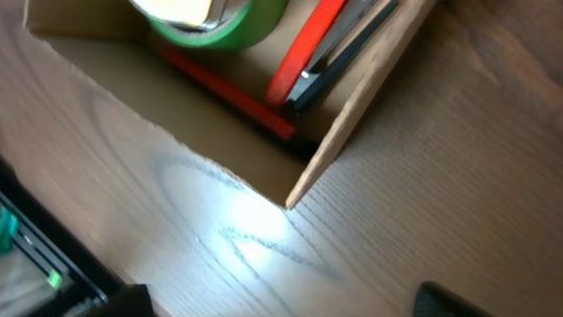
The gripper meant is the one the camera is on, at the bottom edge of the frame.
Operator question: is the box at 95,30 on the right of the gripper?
Nope
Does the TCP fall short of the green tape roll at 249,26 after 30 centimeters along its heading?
Nope
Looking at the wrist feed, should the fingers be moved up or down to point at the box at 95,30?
Up
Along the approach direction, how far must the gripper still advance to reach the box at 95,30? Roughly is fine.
18 centimeters
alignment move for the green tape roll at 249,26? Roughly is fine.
Left by 2 centimeters / up by 7 centimeters
